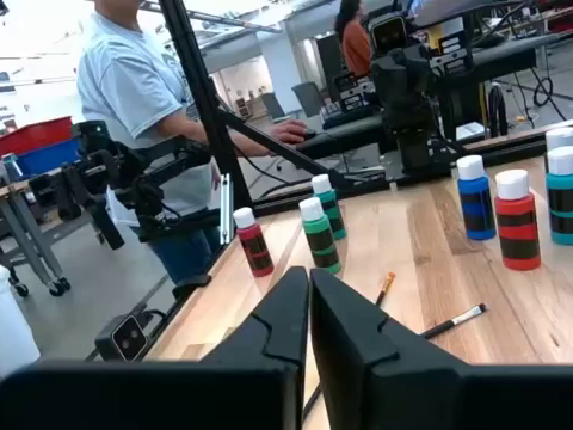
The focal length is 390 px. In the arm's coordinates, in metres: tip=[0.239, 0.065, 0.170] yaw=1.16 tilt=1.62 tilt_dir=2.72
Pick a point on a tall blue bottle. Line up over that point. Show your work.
Tall blue bottle: pixel (472, 177)
Where the gripper would land: below the picture
Offset right in the picture ~ 0.195 m
Offset up in the picture ~ 0.339 m
Picture right, in the arm's axes = (cos(yaw), sin(yaw)) = (cos(1.16), sin(1.16)) = (0.399, 0.917)
Picture up, in the arm's axes = (-sin(yaw), cos(yaw)) = (-0.917, 0.399)
Move = offset right * picture right + offset up * picture up = 0.195 * (0.399, 0.917) + 0.339 * (-0.917, 0.399) = (-0.233, 0.314) m
New position = tip + move = (0.239, 0.065) + (-0.233, 0.314) = (0.006, 0.379) m
Distance to move = sqrt((-0.233)**2 + 0.314**2) = 0.391 m
Lined up before moving (within 0.02 m)? 0.391 >= 0.02, so no
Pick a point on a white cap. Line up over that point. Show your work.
White cap: pixel (512, 179)
Where the gripper would land: below the picture
Offset right in the picture ~ 0.197 m
Offset up in the picture ~ 0.261 m
Picture right, in the arm's axes = (cos(yaw), sin(yaw)) = (cos(1.16), sin(1.16)) = (0.399, 0.917)
Picture up, in the arm's axes = (-sin(yaw), cos(yaw)) = (-0.917, 0.399)
Move = offset right * picture right + offset up * picture up = 0.197 * (0.399, 0.917) + 0.261 * (-0.917, 0.399) = (-0.161, 0.285) m
New position = tip + move = (0.239, 0.065) + (-0.161, 0.285) = (0.078, 0.350) m
Distance to move = sqrt((-0.161)**2 + 0.285**2) = 0.327 m
Lined up before moving (within 0.02 m)? 0.327 >= 0.02, so no
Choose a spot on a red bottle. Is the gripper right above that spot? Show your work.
Red bottle: pixel (250, 231)
Where the gripper would land: below the picture
Offset right in the picture ~ -0.082 m
Offset up in the picture ~ 0.411 m
Picture right, in the arm's axes = (cos(yaw), sin(yaw)) = (cos(1.16), sin(1.16)) = (0.399, 0.917)
Picture up, in the arm's axes = (-sin(yaw), cos(yaw)) = (-0.917, 0.399)
Move = offset right * picture right + offset up * picture up = -0.082 * (0.399, 0.917) + 0.411 * (-0.917, 0.399) = (-0.410, 0.089) m
New position = tip + move = (0.239, 0.065) + (-0.410, 0.089) = (-0.171, 0.154) m
Distance to move = sqrt((-0.410)**2 + 0.089**2) = 0.420 m
Lined up (within 0.02 m)? 0.420 >= 0.02, so no
